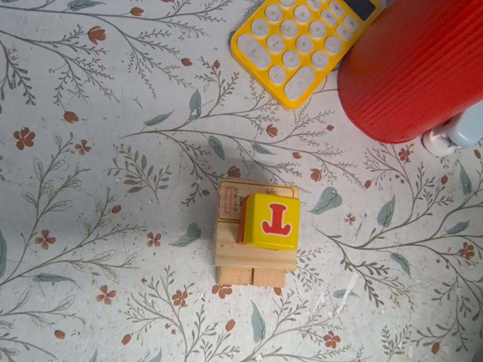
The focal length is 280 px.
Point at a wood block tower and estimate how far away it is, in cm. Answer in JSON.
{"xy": [256, 241], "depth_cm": 16.5}
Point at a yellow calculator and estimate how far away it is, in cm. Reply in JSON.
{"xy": [299, 34], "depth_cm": 26.1}
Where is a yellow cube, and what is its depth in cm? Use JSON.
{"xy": [272, 219], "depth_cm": 16.7}
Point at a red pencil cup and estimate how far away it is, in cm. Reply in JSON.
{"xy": [441, 56], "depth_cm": 18.4}
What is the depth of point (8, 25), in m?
0.24
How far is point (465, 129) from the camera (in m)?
0.24
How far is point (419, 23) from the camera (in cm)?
18.7
